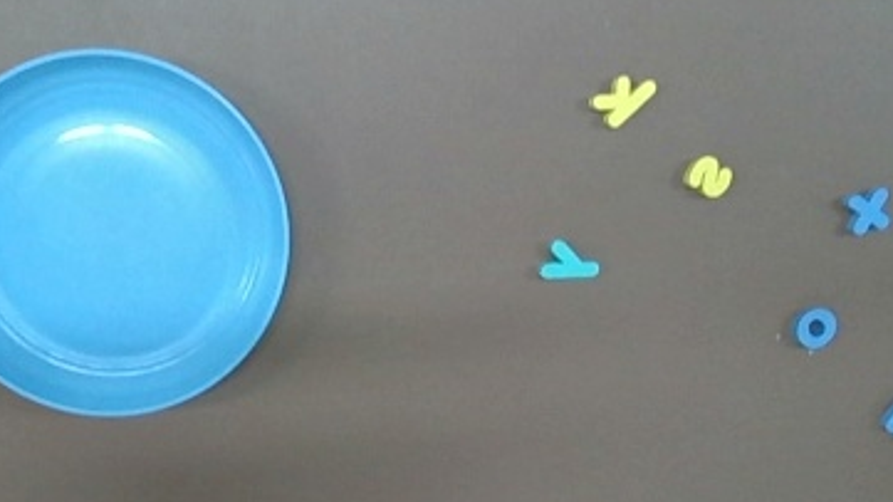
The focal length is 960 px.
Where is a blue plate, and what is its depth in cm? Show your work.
Pixel: (100, 204)
Endpoints: (103, 50), (103, 414)
Apparent size = 414 − 50 = 364 px
Physical size ≈ 19.6 cm
Distance = focal length × physical size ÷ apparent size = 960 × 19.6 ÷ 364 = 51.7 cm
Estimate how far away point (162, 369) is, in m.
0.543
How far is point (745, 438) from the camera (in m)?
0.596
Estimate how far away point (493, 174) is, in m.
0.547
